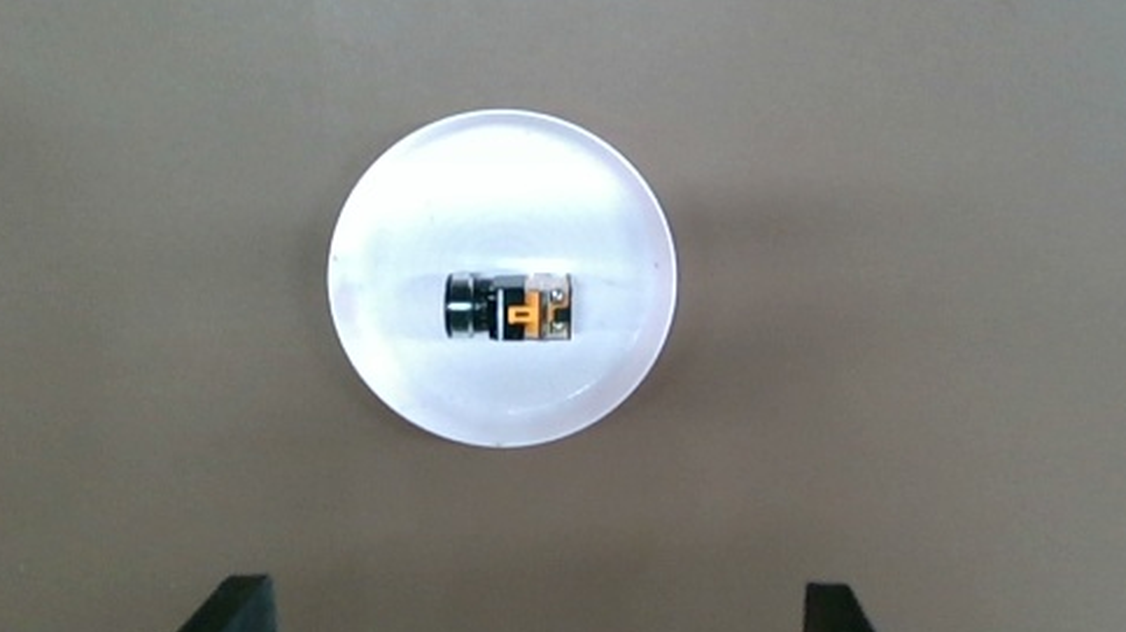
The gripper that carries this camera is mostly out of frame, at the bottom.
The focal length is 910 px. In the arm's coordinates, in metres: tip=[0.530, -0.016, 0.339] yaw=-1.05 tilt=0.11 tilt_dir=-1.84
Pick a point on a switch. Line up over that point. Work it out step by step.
Switch: pixel (509, 309)
Where the gripper would land: (532, 266)
Gap right in the image ≈ -0.013 m
Gap up in the image ≈ -0.016 m
Image right, in the arm's axes = (cos(yaw), sin(yaw)) = (cos(-1.05), sin(-1.05)) = (0.498, -0.867)
Image up, in the arm's axes = (-sin(yaw), cos(yaw)) = (0.867, 0.498)
Move = gap right × image right + gap up × image up = -0.013 × (0.498, -0.867) + (-0.016) × (0.867, 0.498) = (-0.020, 0.003) m
Target = tip + move = (0.530, -0.016) + (-0.020, 0.003) = (0.510, -0.013) m
Length of the move = √((-0.020)² + 0.003²) = 0.02022 m
Already lined up (within 0.02 m)? 0.02022 ≥ 0.02, so no
